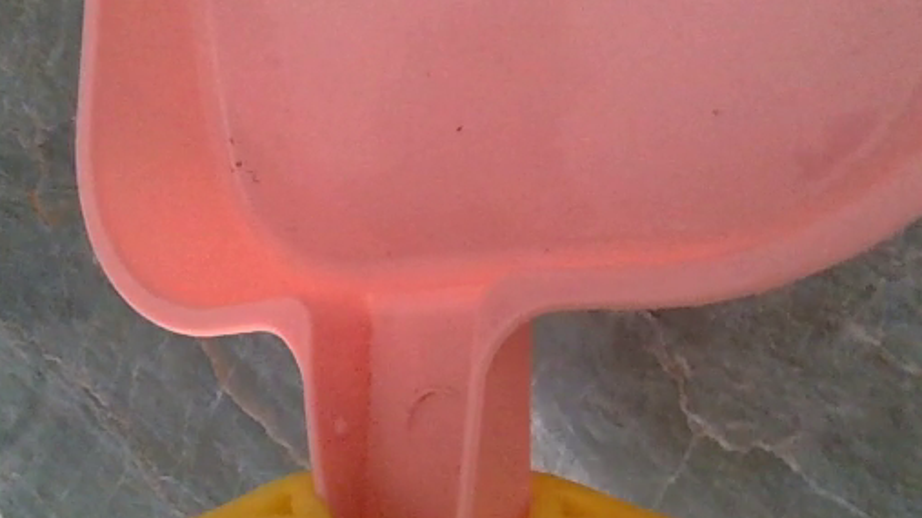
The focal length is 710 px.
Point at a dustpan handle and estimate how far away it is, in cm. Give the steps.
Position in the image: (417, 402)
Edges: (321, 492), (530, 485)
Span in pixels = sqrt((530 - 321)**2 + (492 - 485)**2) = 209 px
True span ~ 2.4 cm
Depth = focal length * true span / span in pixels = 710 * 2.4 / 209 = 8.2 cm
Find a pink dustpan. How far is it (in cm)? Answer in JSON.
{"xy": [437, 79], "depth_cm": 12.9}
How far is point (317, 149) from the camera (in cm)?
13.5
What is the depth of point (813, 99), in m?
0.104
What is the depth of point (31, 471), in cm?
22.0
